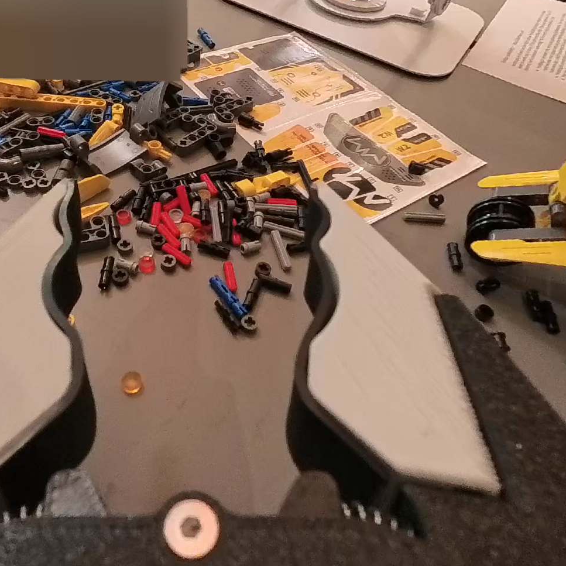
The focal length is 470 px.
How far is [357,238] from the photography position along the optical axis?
111 mm

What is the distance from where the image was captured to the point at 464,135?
0.341m

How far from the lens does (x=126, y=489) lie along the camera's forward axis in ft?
0.536

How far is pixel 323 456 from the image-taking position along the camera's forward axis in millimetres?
80

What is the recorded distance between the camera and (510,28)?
18.33 inches

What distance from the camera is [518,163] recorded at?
0.333 meters

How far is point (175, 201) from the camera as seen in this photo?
238mm

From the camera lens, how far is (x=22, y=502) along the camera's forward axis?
64 millimetres

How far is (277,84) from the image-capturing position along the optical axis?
33.2cm
